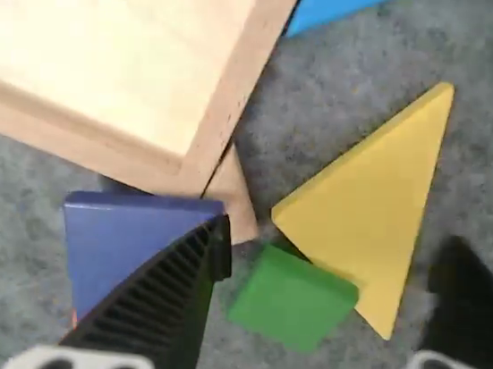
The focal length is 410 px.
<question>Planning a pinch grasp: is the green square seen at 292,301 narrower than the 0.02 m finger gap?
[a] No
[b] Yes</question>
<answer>a</answer>
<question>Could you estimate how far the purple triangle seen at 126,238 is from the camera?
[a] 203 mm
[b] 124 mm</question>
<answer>b</answer>
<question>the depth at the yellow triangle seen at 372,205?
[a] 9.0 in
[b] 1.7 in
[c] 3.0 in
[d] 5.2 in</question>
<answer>d</answer>
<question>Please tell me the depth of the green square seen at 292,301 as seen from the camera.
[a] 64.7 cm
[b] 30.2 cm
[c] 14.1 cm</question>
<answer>c</answer>
